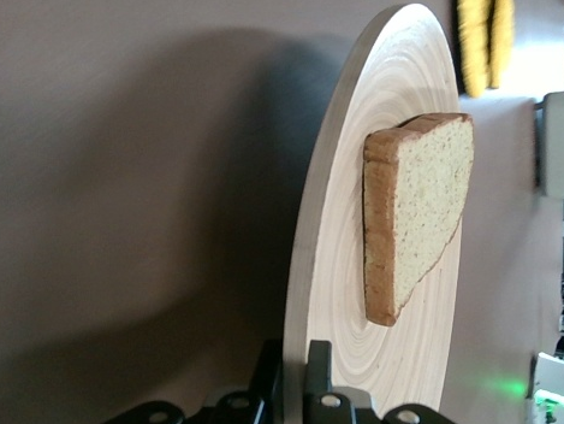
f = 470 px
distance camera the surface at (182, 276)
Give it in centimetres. Looks like 20.7cm.
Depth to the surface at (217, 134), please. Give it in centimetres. The camera is 22.1cm from the surface at (217, 134).
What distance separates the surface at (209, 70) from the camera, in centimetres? That's 21.6cm.
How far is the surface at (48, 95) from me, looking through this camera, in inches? Roughly 6.3in from the viewpoint.
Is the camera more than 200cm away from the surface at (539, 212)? no
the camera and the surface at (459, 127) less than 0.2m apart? no
